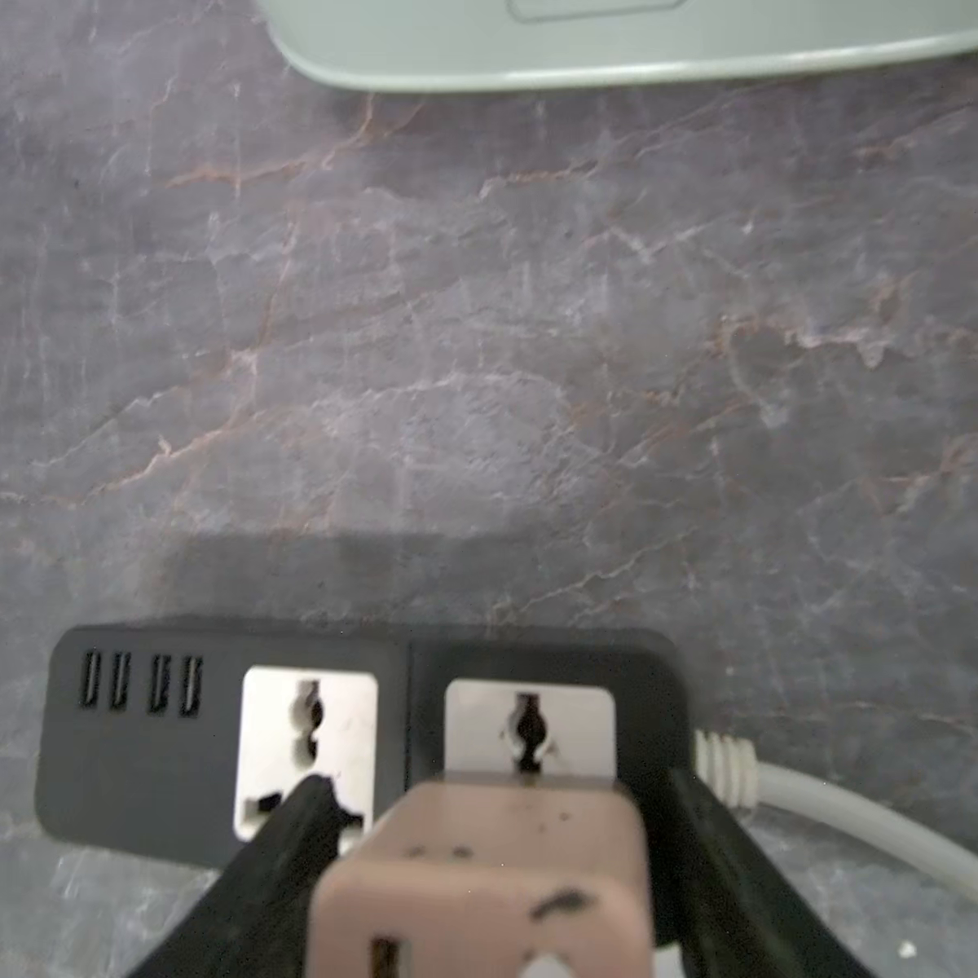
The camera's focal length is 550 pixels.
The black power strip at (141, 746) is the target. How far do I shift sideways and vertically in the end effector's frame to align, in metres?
left by 0.086 metres, then down by 0.022 metres
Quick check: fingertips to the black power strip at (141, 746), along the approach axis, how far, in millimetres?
about 27 millimetres
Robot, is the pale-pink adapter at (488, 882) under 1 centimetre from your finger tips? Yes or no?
no
